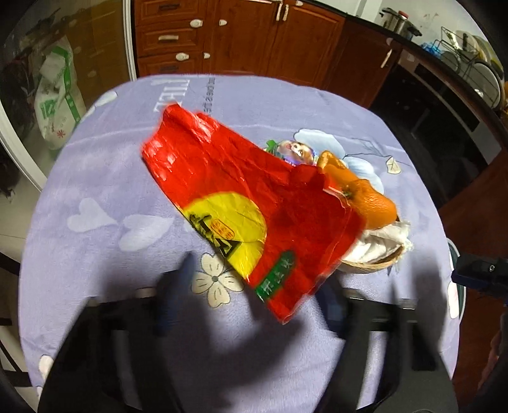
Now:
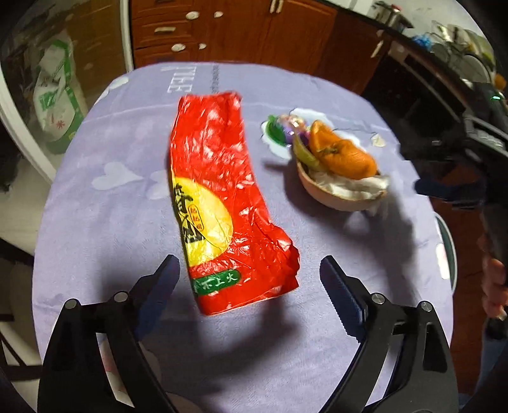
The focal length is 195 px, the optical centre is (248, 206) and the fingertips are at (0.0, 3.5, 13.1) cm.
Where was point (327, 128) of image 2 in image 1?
[338, 159]
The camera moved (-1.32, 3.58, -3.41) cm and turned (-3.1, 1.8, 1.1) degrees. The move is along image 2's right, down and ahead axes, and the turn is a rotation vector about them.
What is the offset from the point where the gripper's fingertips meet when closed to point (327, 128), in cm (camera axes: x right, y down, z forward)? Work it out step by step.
Match in image 1: (338, 159)
Lens distortion: too large to triangulate
Estimated depth ~ 18.4 cm
Right of the camera ~ 8.5 cm
Down from the camera ~ -8.3 cm
From the fingertips = (right, down, depth) - fingertips = (8.5, -8.3, 18.4) - (0.0, 3.5, 13.1) = (8.5, -11.8, 5.3) cm
Would the fingertips close on that exact spot? no
